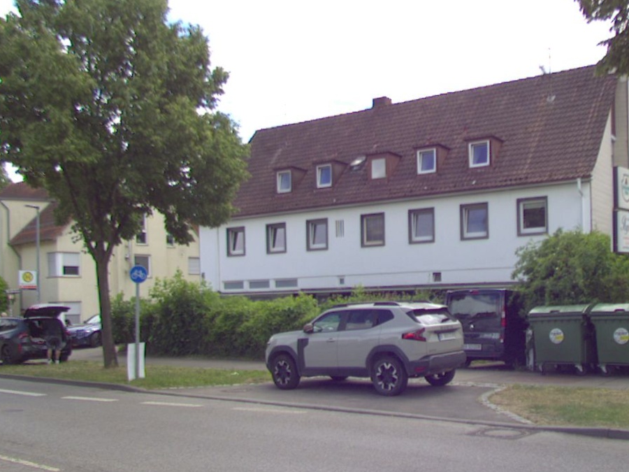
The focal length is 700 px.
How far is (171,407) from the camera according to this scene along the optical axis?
1263cm

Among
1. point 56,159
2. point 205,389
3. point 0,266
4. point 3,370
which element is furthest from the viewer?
point 0,266

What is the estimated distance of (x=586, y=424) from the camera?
340 inches

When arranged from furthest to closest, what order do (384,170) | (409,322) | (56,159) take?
(384,170), (56,159), (409,322)

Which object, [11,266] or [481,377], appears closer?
[481,377]

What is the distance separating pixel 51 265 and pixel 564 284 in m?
34.3

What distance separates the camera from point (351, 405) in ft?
37.4

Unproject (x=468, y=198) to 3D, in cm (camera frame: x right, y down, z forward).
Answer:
(632, -150, 2822)

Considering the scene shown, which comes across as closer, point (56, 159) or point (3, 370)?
point (56, 159)

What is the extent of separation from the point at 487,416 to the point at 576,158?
61.6ft

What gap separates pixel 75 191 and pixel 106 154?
1.61m

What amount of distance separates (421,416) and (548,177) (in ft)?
59.4

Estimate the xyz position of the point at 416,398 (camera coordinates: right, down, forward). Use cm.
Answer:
(179, 276, 1185)

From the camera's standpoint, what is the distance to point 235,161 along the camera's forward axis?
19.7 metres

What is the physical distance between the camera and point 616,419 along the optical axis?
8.71 meters

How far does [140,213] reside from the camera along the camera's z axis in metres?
19.7

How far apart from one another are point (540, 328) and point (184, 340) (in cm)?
1350

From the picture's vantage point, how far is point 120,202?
752 inches

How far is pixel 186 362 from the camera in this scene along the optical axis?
22586 mm

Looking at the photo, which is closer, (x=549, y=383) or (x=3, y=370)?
(x=549, y=383)

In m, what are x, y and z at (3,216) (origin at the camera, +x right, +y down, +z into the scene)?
(-18.44, -1.03, 44.55)

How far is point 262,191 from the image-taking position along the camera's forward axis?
1447 inches

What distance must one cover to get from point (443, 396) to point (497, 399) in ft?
3.15
